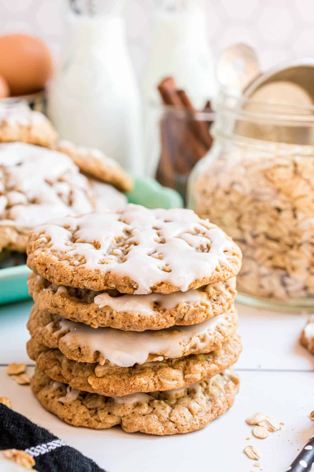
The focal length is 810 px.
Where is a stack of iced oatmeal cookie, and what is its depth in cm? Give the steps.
Position in the image: (134, 320)
Edge pixels: (104, 214), (166, 433)
Apparent span = √((166 - 104)² + (433 - 214)²) = 228 px
Actual span ≈ 8.8 cm
Depth = focal length · actual span / apparent span = 810 · 8.8 / 228 = 31.3 cm
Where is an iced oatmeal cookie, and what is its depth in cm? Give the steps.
Position in the image: (133, 251)
Edge pixels: (27, 250), (240, 251)
Apparent span = √((240 - 27)² + (251 - 250)²) = 213 px
Actual span ≈ 8.4 cm
Depth = focal length · actual span / apparent span = 810 · 8.4 / 213 = 31.9 cm
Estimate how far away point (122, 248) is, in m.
0.326
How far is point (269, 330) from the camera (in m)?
0.399
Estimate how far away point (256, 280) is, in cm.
41.6
